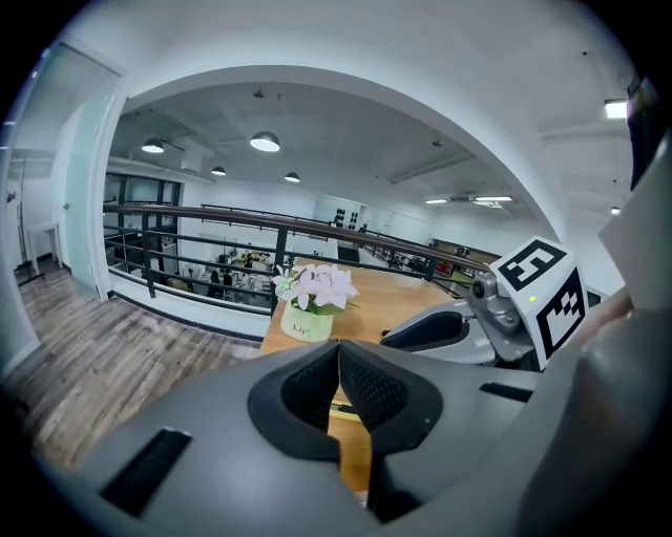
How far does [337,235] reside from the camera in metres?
1.089

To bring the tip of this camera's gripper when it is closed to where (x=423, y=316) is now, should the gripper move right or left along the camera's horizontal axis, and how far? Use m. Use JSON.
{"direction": "right", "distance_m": 0.094}

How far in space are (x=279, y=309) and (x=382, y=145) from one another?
513.1cm

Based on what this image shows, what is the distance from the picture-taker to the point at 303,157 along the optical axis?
510.7cm

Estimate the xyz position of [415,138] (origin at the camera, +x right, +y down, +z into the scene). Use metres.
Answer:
(1.978, -3.213, 3.101)

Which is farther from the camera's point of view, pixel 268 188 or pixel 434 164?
pixel 268 188

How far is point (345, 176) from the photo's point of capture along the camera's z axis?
565.0 centimetres

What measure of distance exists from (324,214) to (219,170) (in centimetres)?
446.4

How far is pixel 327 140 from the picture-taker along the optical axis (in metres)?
3.990

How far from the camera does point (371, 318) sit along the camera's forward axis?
506 millimetres

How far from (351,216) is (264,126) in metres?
4.603

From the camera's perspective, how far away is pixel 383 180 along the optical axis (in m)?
5.803

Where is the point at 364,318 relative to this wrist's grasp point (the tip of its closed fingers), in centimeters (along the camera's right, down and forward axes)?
(8.5, 11.7, 39.2)

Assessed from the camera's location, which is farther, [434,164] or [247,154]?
[247,154]

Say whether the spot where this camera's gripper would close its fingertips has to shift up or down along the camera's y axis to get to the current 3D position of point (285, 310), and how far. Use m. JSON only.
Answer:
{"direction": "down", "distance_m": 0.050}

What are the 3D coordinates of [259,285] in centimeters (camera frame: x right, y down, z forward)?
(-218.5, 55.4, 425.5)

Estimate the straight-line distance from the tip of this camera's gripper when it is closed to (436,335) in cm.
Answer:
12.0

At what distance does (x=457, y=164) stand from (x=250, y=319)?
5.596 metres

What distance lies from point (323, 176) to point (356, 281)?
19.611ft

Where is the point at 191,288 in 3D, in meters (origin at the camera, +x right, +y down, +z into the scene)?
(-4.948, 0.771, 4.285)

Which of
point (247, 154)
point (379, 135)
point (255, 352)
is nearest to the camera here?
point (255, 352)

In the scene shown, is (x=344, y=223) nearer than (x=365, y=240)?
No

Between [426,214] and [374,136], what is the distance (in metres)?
4.451

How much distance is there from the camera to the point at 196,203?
5.173 metres

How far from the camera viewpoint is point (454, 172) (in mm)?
3771

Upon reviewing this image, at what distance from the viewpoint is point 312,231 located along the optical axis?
107.3cm

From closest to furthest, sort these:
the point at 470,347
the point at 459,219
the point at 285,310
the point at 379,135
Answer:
the point at 470,347 < the point at 285,310 < the point at 379,135 < the point at 459,219
